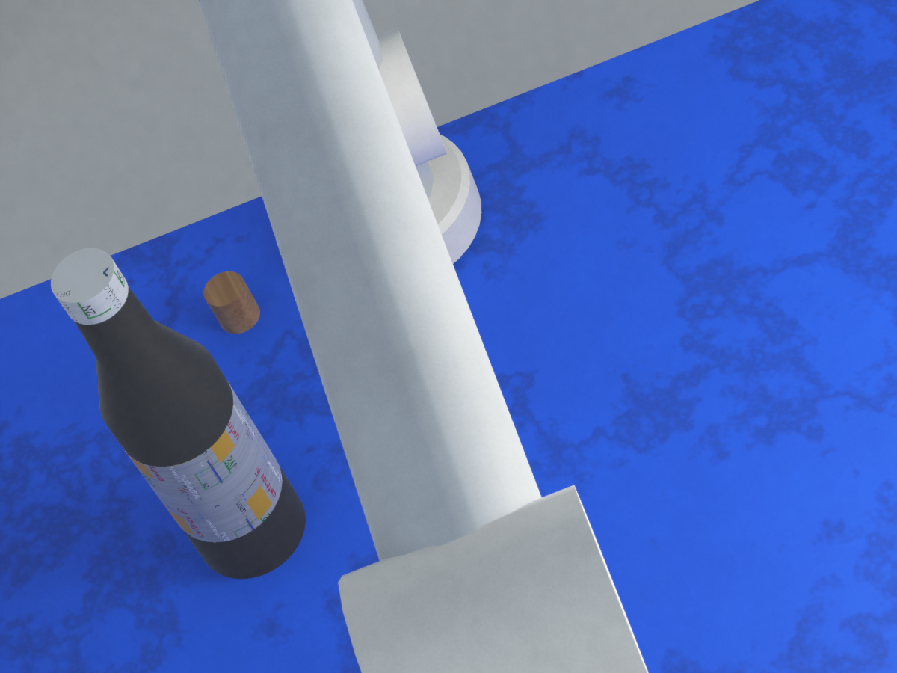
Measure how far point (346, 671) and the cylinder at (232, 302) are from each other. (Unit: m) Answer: 0.233 metres
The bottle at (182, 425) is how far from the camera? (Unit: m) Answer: 0.981 metres
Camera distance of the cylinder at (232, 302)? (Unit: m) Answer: 1.166 metres
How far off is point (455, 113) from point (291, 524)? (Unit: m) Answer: 1.125 metres
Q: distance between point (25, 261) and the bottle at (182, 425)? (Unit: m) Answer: 1.260 metres
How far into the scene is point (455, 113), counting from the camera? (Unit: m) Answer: 2.157 metres
